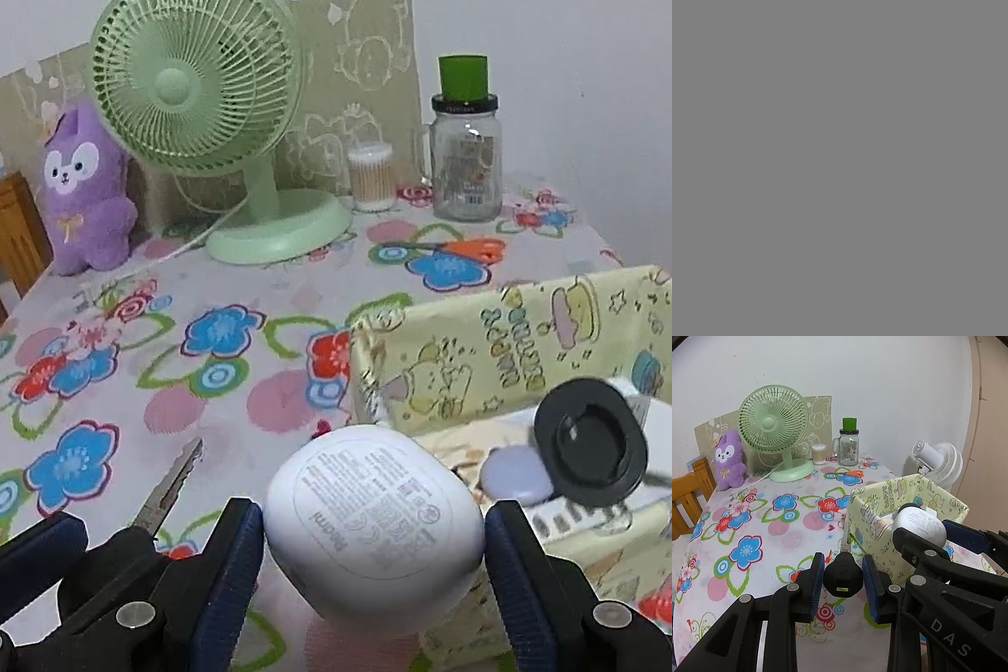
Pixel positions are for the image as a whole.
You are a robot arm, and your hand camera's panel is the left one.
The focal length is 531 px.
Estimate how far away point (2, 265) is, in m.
0.674
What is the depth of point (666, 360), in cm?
28.6
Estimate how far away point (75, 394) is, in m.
0.411
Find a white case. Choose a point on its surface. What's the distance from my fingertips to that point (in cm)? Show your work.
Where the fingertips would meet: pixel (377, 524), depth ≈ 12.9 cm
White case: pixel (375, 537), depth ≈ 10.9 cm
Forward = object depth - fingertip depth = 10.9 - 12.9 = -2.0 cm
Right of the fingertips ≈ -0.1 cm
Down from the fingertips ≈ -0.3 cm
Straight-line distance = √(forward² + right² + down²) = √((-2.0)² + (-0.1)² + (-0.3)²) = 2.0 cm
